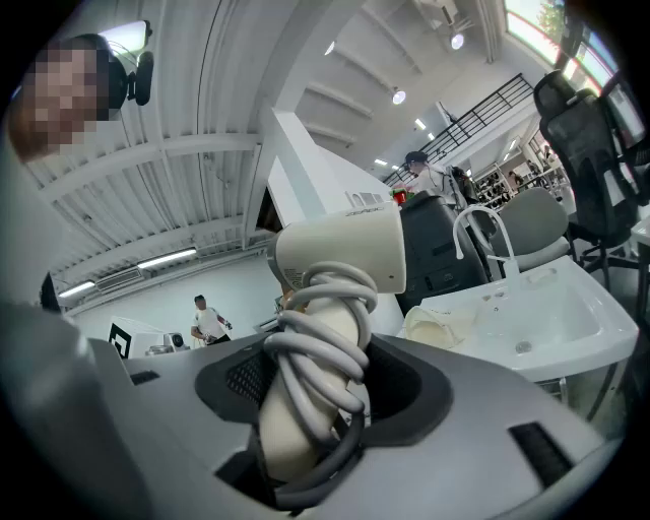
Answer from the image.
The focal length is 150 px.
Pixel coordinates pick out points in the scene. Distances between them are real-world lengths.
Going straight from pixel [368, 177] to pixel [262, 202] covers 253 centimetres.
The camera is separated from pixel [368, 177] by 340 centimetres.
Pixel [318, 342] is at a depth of 7 centimetres.
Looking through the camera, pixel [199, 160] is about 137 centimetres away.
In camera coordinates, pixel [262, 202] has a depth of 253 centimetres.
